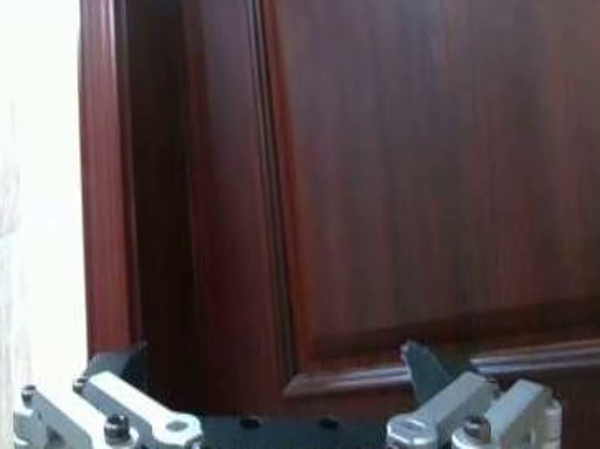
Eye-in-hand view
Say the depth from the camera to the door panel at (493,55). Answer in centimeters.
51.0 cm
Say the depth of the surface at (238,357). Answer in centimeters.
62.9 cm
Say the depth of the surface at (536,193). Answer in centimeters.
48.6 cm
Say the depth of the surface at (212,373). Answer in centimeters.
64.5 cm
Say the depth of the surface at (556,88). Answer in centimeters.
48.2 cm
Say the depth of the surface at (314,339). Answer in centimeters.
58.5 cm
